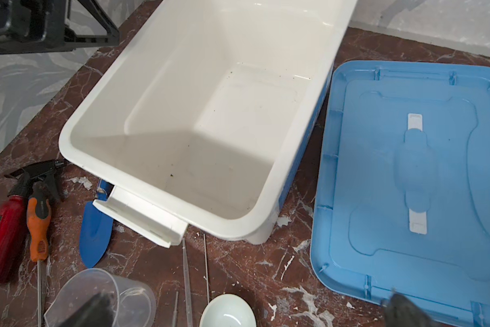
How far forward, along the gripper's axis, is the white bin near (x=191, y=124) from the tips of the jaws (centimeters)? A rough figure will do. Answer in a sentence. Depth-wise, along the approach, the white bin near (x=191, y=124) lies in front of the fingers by 37 cm.
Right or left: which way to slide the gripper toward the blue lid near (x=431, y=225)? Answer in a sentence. With the gripper as reference, the blue lid near (x=431, y=225) sits to the right.
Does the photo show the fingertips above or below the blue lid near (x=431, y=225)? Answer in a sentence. In the photo, the fingertips are below the blue lid near (x=431, y=225).
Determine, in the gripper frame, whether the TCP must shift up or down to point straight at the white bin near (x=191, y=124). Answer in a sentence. To aim directly at the white bin near (x=191, y=124), the end effector must shift, in its own frame, down.
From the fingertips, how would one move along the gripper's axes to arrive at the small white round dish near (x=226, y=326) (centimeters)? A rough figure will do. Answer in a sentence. Along the gripper's own axes, the small white round dish near (x=226, y=326) is offset from the fingertips by 2 cm left, 23 cm down and 14 cm forward.
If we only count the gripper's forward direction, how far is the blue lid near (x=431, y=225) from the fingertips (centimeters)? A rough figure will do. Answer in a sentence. Moving straight along its axis, the tool tip reaches the level of the blue lid near (x=431, y=225) after 19 cm.
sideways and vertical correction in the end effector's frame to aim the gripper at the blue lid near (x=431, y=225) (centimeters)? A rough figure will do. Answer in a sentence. The sideways and vertical offset from the gripper's axis to the blue lid near (x=431, y=225) is 23 cm right and 14 cm down.
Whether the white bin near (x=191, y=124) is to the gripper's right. no
